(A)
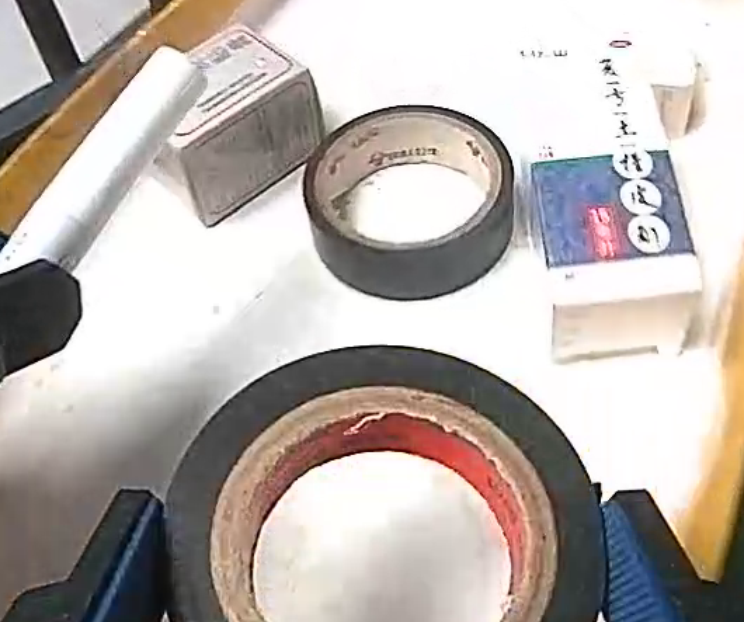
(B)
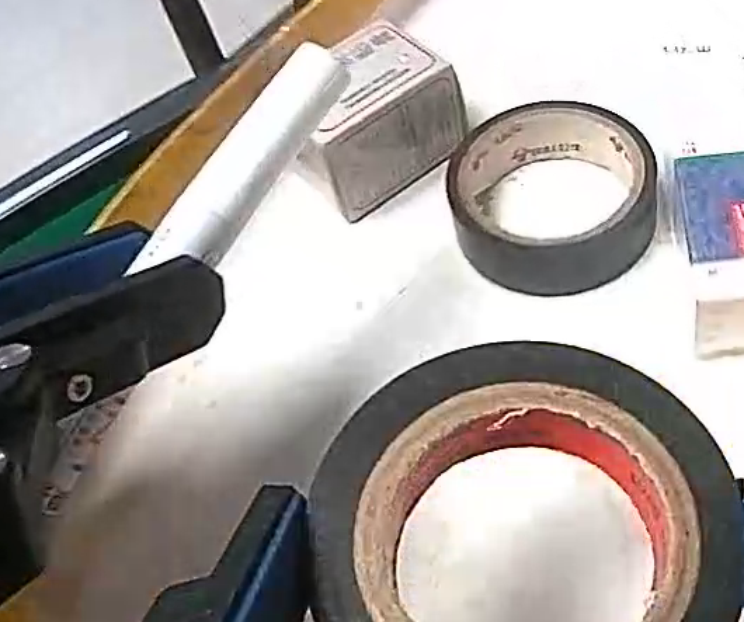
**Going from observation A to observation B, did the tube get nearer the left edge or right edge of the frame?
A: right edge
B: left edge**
A: right edge

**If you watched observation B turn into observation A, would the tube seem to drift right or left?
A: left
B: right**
A: left

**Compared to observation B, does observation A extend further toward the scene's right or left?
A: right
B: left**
A: right

